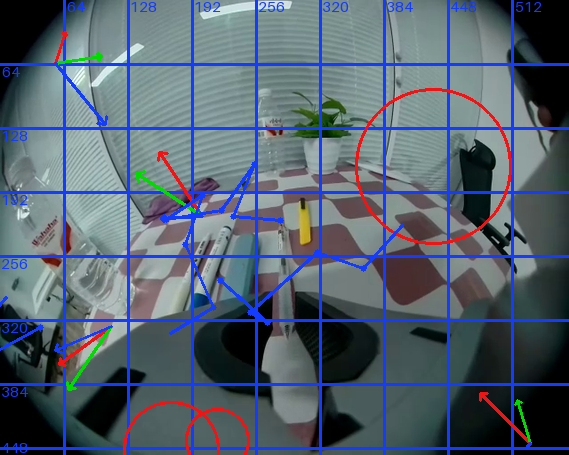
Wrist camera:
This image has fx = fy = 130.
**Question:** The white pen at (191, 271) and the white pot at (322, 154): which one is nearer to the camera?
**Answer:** white pen

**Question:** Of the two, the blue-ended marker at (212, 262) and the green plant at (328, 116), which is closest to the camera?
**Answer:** blue-ended marker

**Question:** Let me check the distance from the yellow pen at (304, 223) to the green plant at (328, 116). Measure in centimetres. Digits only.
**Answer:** 27.9

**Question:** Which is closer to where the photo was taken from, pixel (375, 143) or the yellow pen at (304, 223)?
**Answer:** yellow pen at (304, 223)

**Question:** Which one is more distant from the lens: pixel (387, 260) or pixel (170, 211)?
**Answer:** pixel (170, 211)

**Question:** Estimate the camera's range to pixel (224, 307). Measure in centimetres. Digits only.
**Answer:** 7.2

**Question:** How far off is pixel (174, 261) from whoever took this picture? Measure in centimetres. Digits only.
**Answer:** 17.0

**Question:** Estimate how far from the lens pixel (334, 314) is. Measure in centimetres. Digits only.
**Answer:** 6.6

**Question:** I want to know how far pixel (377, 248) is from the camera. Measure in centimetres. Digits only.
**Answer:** 15.4

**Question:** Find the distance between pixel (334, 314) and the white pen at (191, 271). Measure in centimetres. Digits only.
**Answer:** 16.7

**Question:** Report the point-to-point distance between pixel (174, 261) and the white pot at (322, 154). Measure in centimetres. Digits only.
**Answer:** 38.1

